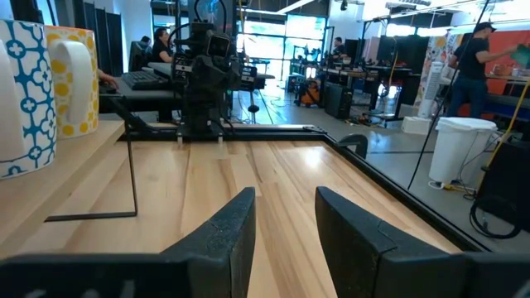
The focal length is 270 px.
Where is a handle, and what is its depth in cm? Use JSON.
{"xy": [69, 50], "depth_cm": 23.1}
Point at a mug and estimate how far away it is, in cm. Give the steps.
Location: (28, 136)
Opposite edges: (28, 22), (28, 172)
Size in the image = 172 - 22 = 150 px
True size ≈ 10.6 cm
Distance = focal length * true size / size in the image = 270 * 10.6 / 150 = 19.1 cm
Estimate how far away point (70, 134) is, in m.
0.277
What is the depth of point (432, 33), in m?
5.185
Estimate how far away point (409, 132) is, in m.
4.652
